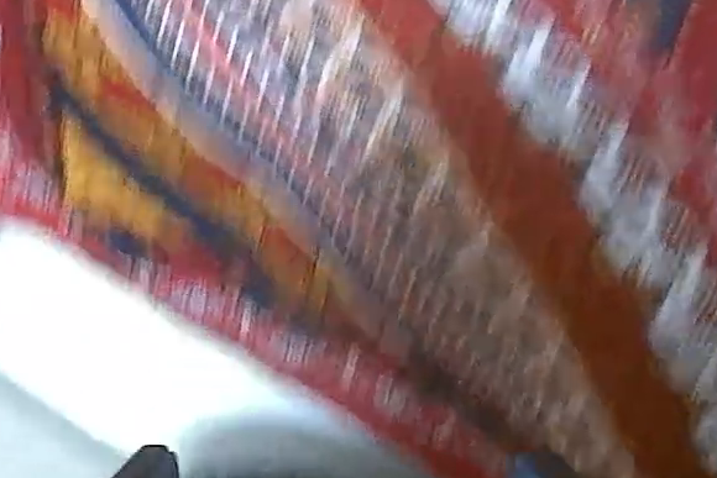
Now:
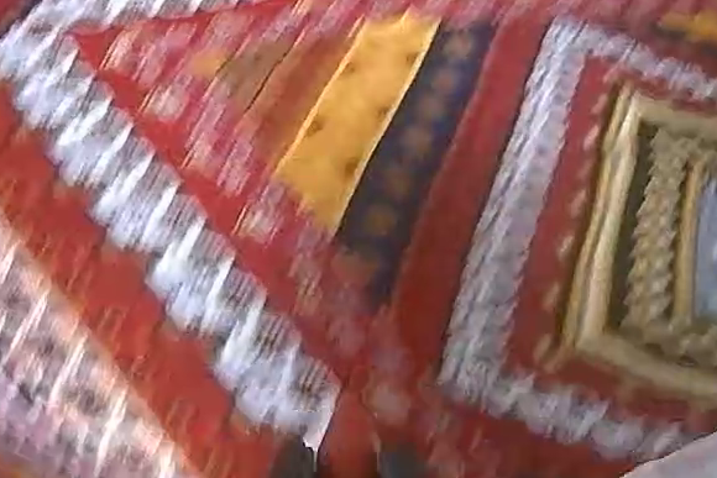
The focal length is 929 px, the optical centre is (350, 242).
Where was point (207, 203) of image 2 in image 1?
out of view
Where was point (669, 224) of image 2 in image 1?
out of view
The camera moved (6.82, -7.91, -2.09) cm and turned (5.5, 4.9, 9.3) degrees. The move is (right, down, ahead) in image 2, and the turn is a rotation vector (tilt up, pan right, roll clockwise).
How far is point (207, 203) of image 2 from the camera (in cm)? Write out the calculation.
Same point in image 1: out of view, so can't triangulate
Depth ≈ 39.5 cm
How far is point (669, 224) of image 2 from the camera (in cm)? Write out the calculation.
Same point in image 1: out of view, so can't triangulate
Depth ≈ 42.9 cm
